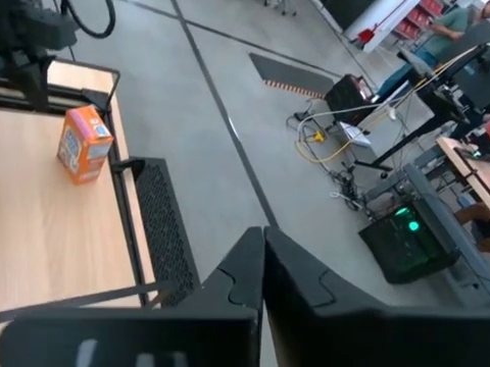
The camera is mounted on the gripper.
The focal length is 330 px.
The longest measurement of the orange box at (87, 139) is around 0.133 meters.
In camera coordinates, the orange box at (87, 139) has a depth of 0.509 meters.
